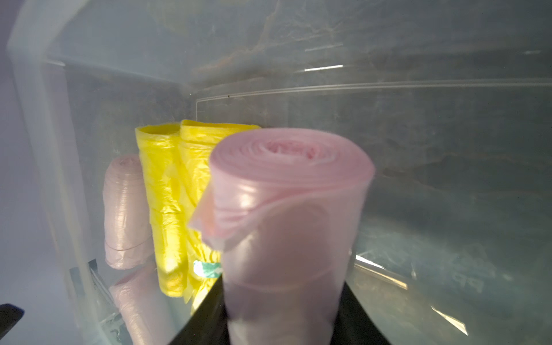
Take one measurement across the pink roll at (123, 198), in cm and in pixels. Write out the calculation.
True span ≈ 13.4 cm
Edges: (120, 156), (130, 268)
Span in the image = √((130 − 120)² + (268 − 156)²) = 112 px
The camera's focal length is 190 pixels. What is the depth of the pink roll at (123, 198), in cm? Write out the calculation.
Distance from the camera = focal length × true span ÷ span in the image = 190 × 13.4 ÷ 112 = 22.7 cm
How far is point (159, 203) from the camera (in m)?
0.14
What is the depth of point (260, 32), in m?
0.13
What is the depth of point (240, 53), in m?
0.14
